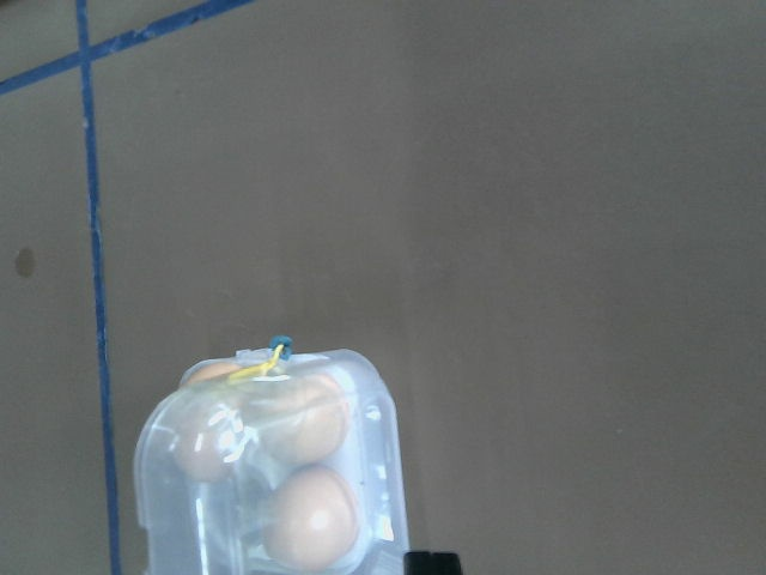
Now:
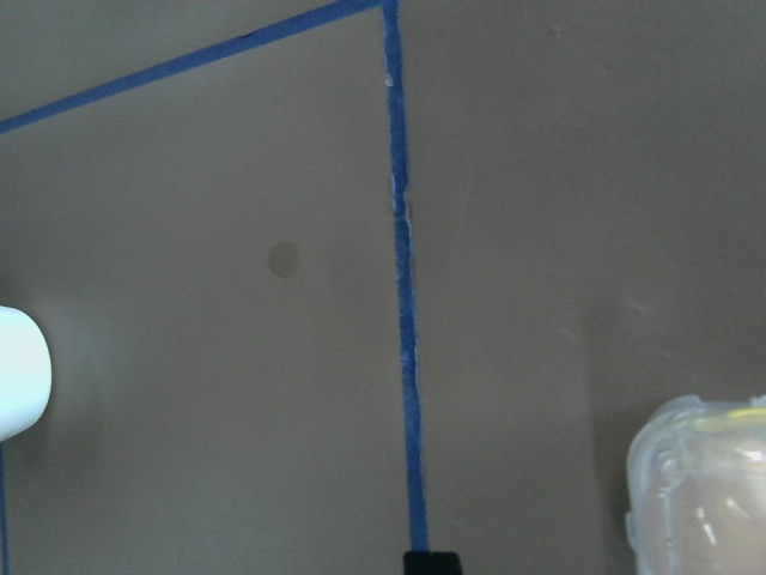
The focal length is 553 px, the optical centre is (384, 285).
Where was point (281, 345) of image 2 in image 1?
[24, 332]
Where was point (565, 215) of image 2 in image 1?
[186, 225]
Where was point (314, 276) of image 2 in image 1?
[43, 275]
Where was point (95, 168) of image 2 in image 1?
out of view
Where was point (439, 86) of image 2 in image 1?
[115, 129]
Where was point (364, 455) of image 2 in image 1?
[77, 416]
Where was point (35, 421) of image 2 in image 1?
out of view
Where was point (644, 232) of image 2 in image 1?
[228, 238]
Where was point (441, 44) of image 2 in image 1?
[115, 97]
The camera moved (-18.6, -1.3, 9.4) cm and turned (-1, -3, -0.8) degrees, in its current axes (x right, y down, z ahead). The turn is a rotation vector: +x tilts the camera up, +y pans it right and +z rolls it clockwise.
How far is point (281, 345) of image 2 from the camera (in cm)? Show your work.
Match in image 1: (24, 332)
Lens distortion: small
Without the rotation = (24, 332) rotated by (1, 3, 0.8) degrees = (64, 316)
Shift in x = 64 - 281 = -217 px
Pixels from centre = 64 - 384 = -320 px
Depth = (focal length × move right - pixels from centre × move ahead) / shift = (553 × (-18.6) - (-320) × 9.4) / (-217) = (-10285.8 - (-3008)) / (-217) = -7277.8 / (-217) = 33.5 cm
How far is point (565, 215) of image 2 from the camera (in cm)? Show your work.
Match in image 1: (186, 225)
Lens distortion: small
Without the rotation = (186, 225) rotated by (1, 3, 0.8) degrees = (219, 214)
Shift in x = 219 - 565 = -346 px
Pixels from centre = 219 - 384 = -165 px
Depth = (focal length × move right - pixels from centre × move ahead) / shift = (553 × (-18.6) - (-165) × 9.4) / (-346) = (-10285.8 - (-1551)) / (-346) = -8734.8 / (-346) = 25.2 cm
